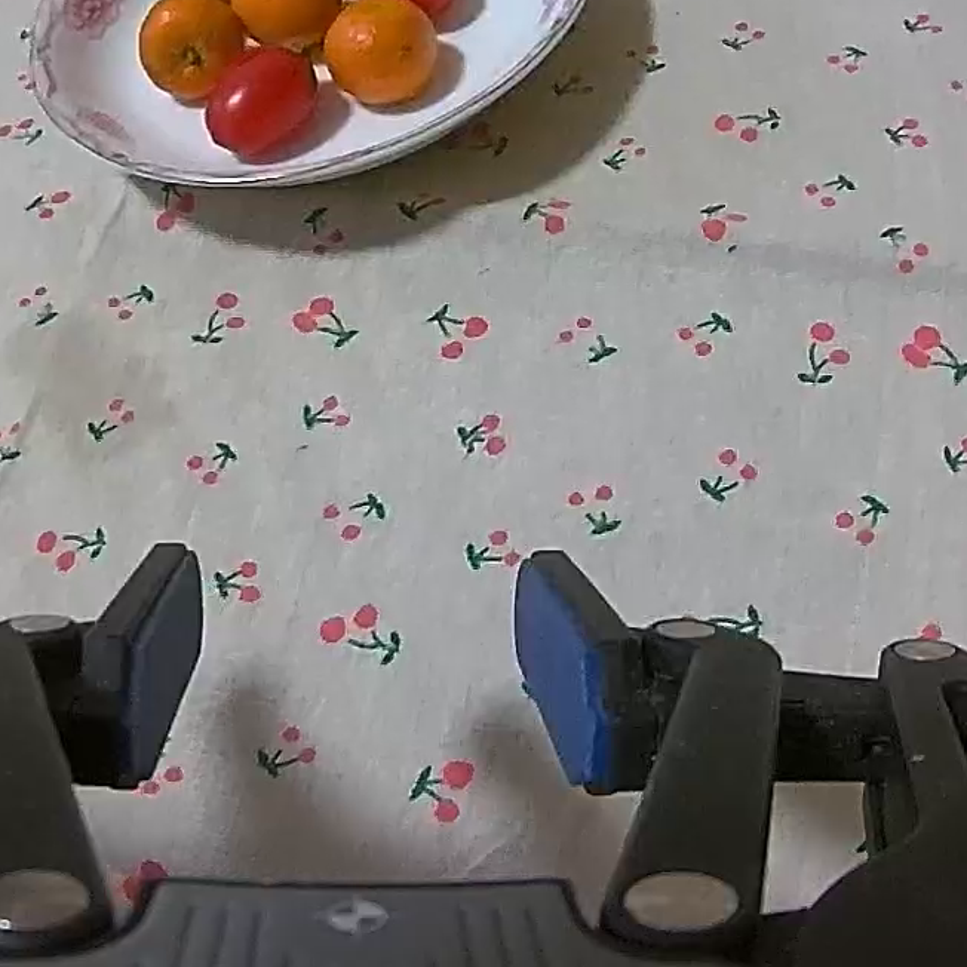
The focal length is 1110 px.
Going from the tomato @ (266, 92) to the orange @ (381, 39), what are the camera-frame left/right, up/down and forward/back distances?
Right by 3.4 centimetres, up by 1.6 centimetres and back by 0.2 centimetres.
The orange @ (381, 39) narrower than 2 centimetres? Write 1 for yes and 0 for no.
0
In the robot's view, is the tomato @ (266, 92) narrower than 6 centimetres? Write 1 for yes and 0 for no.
1
